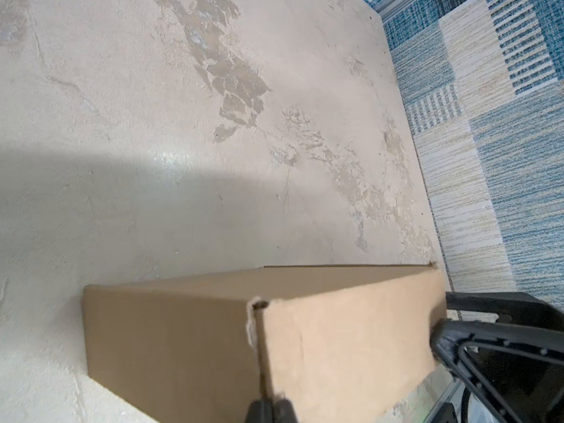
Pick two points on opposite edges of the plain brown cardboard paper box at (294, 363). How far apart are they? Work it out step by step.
Physical span ~ 19.2 cm
Endpoints: (88, 368), (434, 361)
Span in the image = sqrt((434 - 88)**2 + (368 - 361)**2) = 346 px
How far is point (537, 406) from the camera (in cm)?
17.1
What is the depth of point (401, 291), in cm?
15.8
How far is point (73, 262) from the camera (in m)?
0.205
